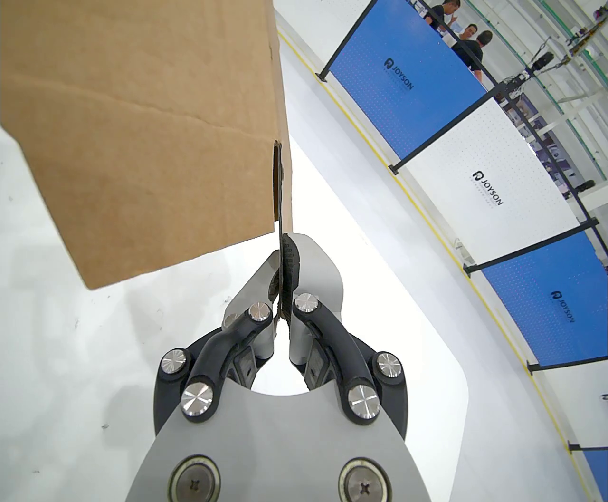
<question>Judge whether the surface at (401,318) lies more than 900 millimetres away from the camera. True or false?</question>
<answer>False.</answer>
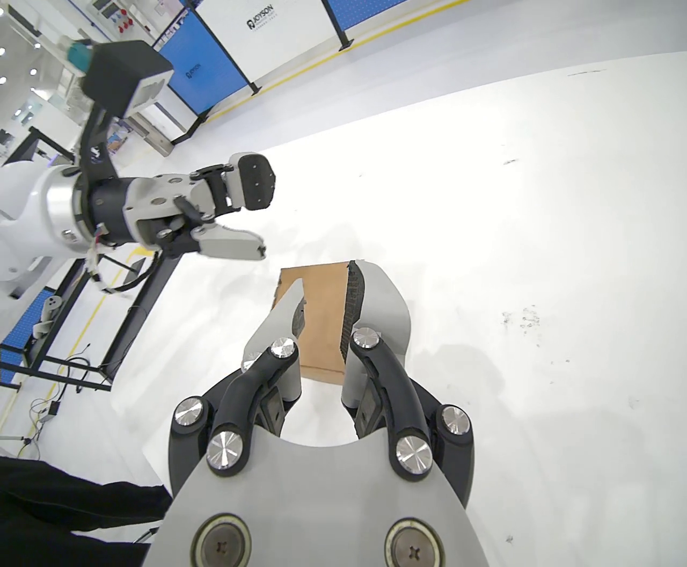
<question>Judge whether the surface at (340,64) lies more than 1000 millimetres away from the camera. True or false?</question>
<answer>True.</answer>
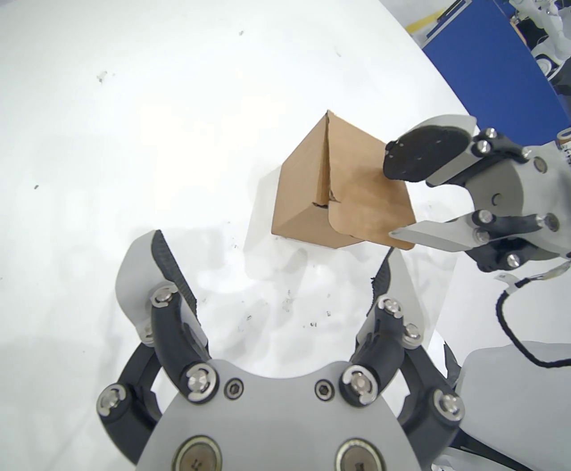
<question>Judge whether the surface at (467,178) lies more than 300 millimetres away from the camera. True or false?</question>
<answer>False.</answer>
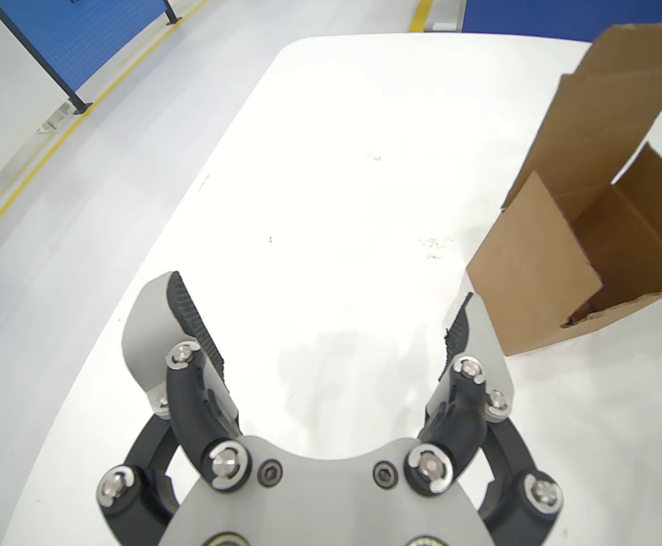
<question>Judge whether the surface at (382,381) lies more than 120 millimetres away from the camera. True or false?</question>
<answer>True.</answer>
